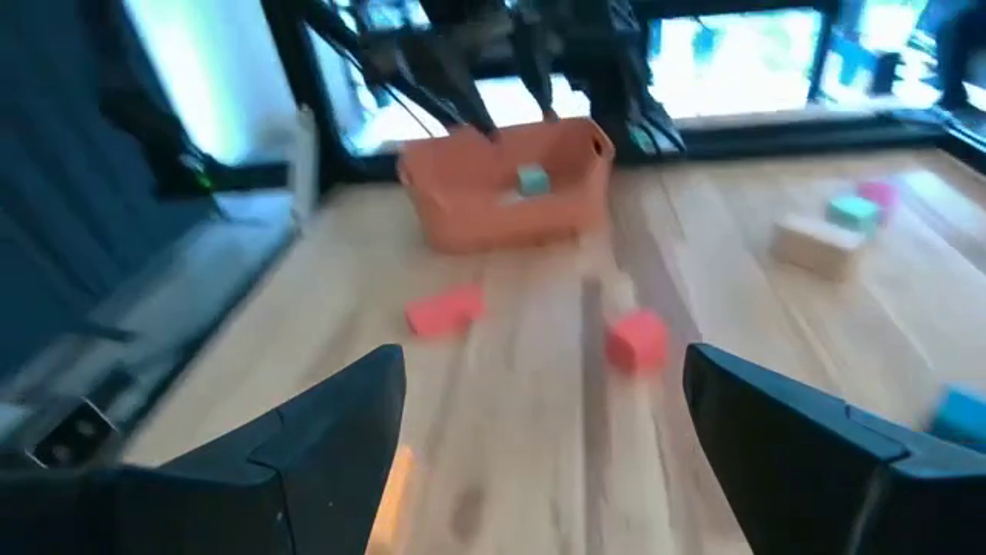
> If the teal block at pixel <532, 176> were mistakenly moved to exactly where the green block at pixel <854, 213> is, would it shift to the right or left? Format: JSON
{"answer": "right"}
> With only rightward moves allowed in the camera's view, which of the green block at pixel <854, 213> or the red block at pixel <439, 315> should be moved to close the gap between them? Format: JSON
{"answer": "the red block"}
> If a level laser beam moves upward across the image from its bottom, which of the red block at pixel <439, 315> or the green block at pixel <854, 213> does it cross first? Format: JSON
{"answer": "the red block"}
